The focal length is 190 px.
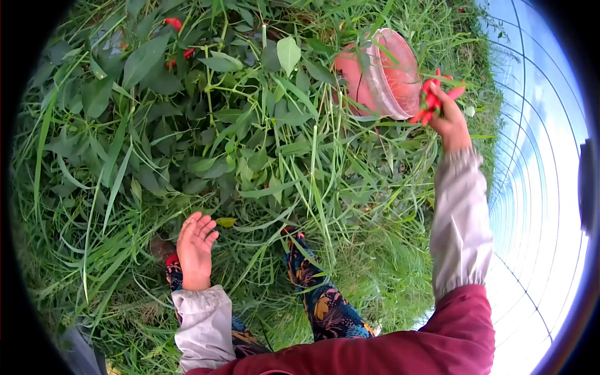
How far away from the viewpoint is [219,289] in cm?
31.4

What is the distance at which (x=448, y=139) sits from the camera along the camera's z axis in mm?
276

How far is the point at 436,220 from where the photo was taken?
0.891 feet

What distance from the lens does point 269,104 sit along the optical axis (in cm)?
26.1

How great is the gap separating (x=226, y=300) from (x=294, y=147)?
13.66 inches

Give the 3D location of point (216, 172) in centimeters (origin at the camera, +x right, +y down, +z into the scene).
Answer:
(-16.0, -2.9, 33.6)

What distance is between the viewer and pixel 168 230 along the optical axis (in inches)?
25.76

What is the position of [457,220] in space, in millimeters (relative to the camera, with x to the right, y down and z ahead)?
(260, 53, 238)

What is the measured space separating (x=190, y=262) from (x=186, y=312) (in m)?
0.103

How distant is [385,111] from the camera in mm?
478

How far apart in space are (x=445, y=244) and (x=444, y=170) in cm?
13.5

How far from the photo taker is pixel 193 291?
28.5 centimetres

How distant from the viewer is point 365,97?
0.495m

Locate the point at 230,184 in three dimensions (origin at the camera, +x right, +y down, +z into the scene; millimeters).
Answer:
(-174, -10, 451)

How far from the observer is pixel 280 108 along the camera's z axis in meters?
0.297
